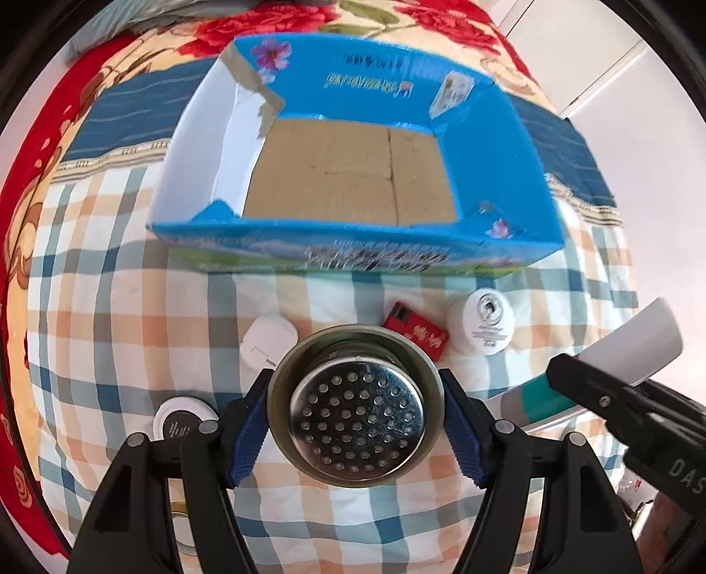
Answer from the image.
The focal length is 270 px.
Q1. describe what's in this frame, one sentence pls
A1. A gripper holds a round metal item with a dotted steel face over a checkered cloth, with an open cardboard box and several small items around it.

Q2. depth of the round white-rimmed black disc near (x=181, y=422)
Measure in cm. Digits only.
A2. 18.9

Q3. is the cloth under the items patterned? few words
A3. Yes, it's patterned.

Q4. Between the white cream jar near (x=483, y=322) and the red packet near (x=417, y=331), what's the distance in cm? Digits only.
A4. 7.0

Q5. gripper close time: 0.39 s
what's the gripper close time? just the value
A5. 0.39 s

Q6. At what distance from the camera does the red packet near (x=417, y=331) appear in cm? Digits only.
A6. 25.6

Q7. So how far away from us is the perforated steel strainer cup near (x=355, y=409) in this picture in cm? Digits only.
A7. 8.5

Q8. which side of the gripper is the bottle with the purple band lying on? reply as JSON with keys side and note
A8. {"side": "right", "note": "the band is teal, not purple"}

